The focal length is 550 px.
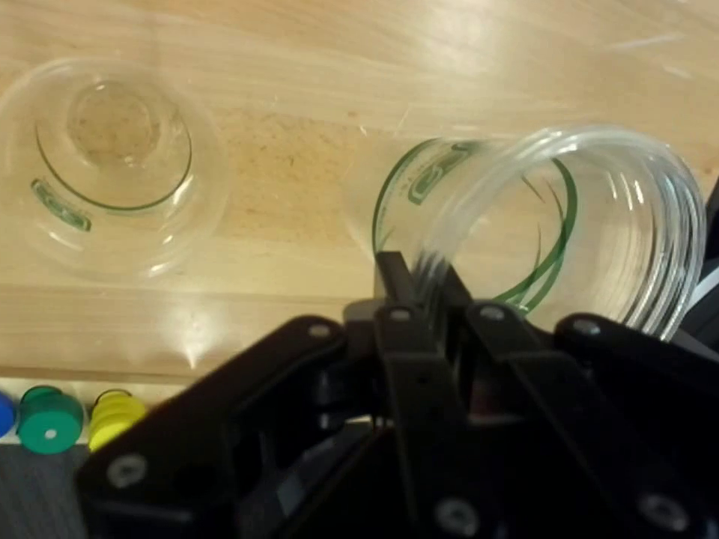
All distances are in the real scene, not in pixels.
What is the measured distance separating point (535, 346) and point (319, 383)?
4.5 cm

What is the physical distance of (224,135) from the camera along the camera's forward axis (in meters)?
0.325

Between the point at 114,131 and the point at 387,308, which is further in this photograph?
the point at 114,131

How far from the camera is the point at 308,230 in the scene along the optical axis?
37.2 cm

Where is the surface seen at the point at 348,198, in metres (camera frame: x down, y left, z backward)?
(-0.048, 0.008, -0.373)

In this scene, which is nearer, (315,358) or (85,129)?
(315,358)

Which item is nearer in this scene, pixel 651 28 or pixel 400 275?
pixel 400 275

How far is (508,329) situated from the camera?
122 millimetres

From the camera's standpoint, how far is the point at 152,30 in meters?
0.283

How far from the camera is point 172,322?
365mm

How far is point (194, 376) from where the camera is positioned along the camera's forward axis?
389 millimetres

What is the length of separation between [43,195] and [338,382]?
259 millimetres

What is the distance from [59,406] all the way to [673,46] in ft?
1.599

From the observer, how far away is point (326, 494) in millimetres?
79

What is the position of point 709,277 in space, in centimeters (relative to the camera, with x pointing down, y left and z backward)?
(2.1, -94.1, -154.6)

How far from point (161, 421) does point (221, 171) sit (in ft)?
0.868

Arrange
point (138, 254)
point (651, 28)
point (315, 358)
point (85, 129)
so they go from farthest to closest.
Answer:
point (651, 28) → point (138, 254) → point (85, 129) → point (315, 358)

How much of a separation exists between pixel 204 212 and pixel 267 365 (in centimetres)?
25.4

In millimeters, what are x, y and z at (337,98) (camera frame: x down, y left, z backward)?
(-105, 14, -336)

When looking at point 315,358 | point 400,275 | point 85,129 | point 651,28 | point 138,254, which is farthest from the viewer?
point 651,28

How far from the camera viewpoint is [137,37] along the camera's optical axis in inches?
11.09

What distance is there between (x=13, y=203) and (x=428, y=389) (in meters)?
0.290

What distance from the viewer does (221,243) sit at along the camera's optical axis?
354mm
